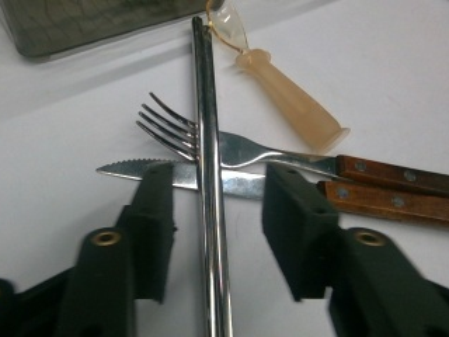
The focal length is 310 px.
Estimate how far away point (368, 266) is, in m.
0.060
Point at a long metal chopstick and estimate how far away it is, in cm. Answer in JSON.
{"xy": [218, 298], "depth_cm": 12.2}
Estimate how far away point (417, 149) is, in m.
0.183
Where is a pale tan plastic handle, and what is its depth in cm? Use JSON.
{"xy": [317, 127], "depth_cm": 16.1}
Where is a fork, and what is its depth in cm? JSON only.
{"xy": [243, 150], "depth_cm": 16.0}
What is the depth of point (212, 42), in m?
0.206
